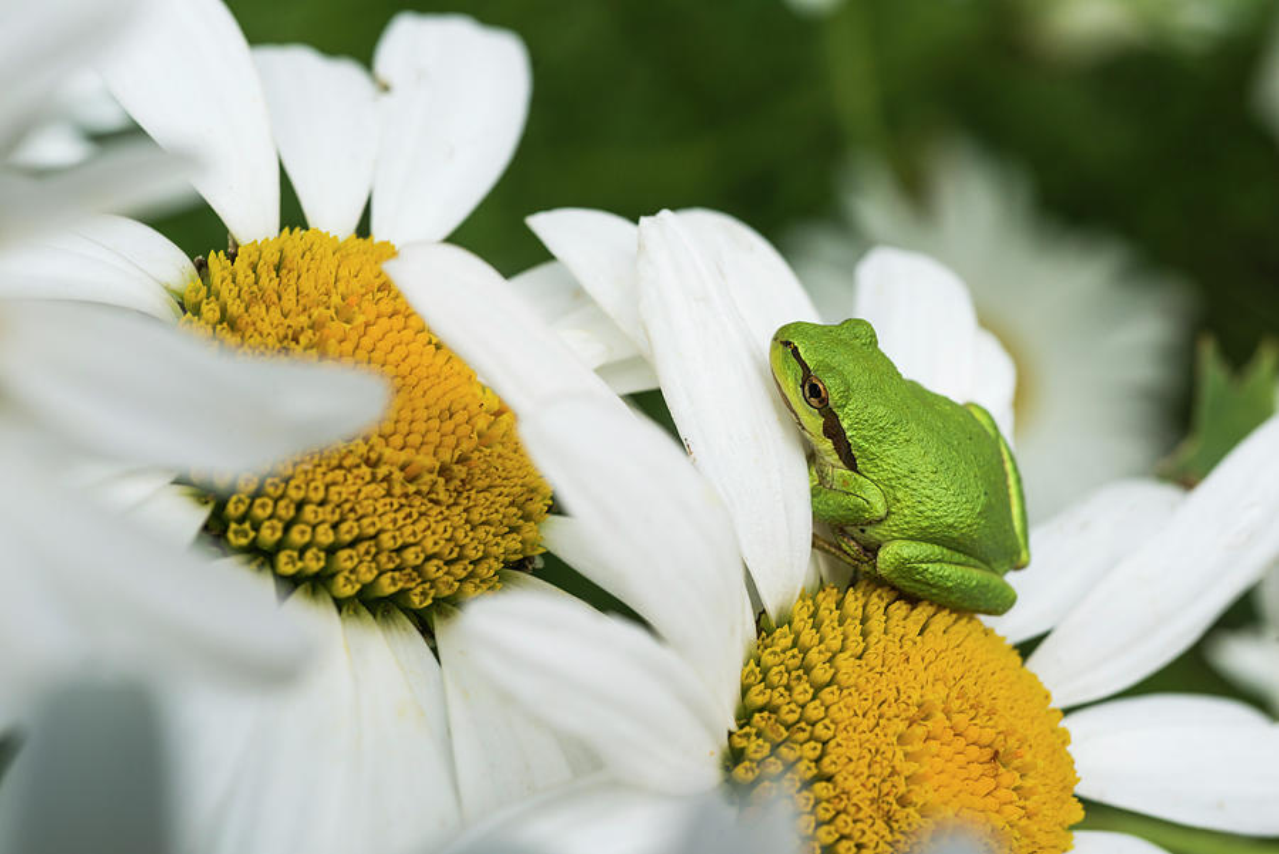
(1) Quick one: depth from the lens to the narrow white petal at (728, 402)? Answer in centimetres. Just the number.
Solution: 10.4
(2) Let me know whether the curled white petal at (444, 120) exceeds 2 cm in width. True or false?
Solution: false
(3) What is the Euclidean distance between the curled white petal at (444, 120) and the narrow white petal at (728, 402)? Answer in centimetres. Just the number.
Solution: 2.6
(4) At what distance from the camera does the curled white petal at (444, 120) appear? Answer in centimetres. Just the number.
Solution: 11.5
